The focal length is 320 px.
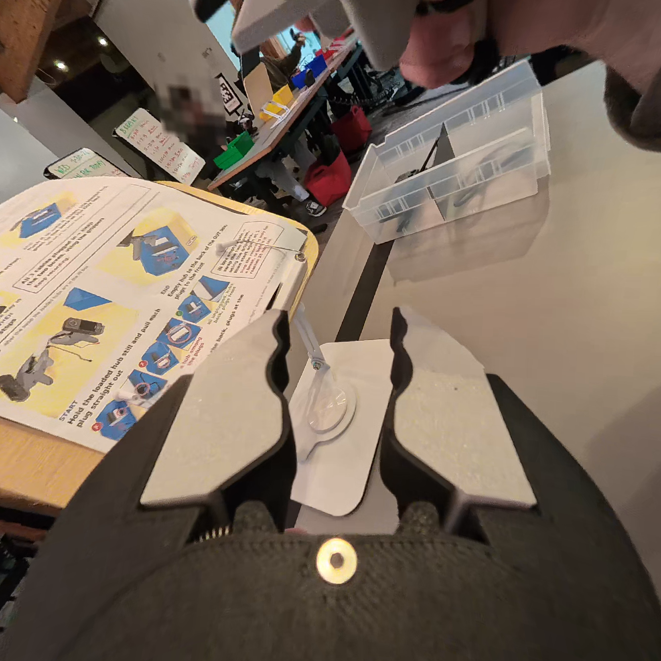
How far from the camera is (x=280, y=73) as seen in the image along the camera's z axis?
3.23 meters

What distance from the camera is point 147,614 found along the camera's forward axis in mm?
44

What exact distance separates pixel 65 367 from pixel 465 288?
17.09 inches

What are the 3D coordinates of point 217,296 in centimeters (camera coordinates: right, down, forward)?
(-11.2, -3.4, 32.5)

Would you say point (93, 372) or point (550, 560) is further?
point (93, 372)

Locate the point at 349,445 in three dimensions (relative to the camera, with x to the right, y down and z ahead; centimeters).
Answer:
(2.4, 13.6, 37.9)

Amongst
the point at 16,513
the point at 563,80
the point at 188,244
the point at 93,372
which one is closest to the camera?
the point at 93,372

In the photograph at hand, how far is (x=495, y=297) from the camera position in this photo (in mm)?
391

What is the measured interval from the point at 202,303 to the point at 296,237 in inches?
5.12

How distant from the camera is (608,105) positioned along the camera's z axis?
0.21 meters

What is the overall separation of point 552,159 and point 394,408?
57.4 cm

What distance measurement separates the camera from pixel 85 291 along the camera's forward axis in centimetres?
30.7

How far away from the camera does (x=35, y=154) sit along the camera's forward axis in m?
3.60

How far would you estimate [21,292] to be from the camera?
0.987ft

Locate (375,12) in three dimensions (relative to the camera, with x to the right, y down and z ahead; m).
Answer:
(0.017, -0.116, 0.120)

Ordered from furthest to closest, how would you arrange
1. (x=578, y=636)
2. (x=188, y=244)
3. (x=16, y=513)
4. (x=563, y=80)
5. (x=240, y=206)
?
(x=16, y=513), (x=563, y=80), (x=240, y=206), (x=188, y=244), (x=578, y=636)

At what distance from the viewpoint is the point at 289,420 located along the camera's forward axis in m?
0.08

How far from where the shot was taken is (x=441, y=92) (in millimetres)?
2997

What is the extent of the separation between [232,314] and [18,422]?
173 mm

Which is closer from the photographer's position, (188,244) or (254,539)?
(254,539)

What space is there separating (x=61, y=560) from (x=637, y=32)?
0.28 m

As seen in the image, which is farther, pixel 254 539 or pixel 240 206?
pixel 240 206

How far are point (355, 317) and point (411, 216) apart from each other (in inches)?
7.64
